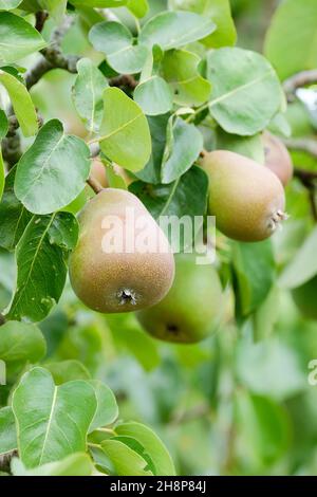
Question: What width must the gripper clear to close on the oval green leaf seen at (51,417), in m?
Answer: 0.046 m

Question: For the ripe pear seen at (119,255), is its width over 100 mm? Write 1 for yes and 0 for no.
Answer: 0

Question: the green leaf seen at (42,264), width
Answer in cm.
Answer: 3.2 cm

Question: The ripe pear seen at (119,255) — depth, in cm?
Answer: 92.0 cm

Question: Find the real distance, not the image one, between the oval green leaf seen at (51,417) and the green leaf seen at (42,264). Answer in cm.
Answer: 9.8 cm

